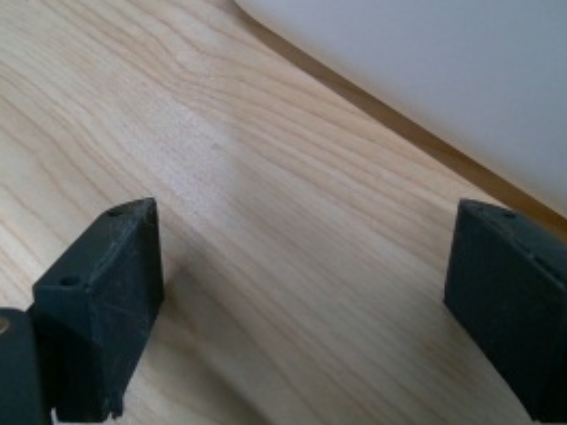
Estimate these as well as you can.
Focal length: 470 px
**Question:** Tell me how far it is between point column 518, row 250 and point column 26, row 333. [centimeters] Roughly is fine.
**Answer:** roughly 7 cm

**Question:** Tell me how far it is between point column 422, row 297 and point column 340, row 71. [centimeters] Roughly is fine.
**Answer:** roughly 6 cm

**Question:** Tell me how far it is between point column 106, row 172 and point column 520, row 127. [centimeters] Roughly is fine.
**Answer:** roughly 10 cm

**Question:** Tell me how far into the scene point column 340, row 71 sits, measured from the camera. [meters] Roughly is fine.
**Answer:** Roughly 0.12 m from the viewpoint.

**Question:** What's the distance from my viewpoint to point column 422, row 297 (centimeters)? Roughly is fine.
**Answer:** 11 cm or so.

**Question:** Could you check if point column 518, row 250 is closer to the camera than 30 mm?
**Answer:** no

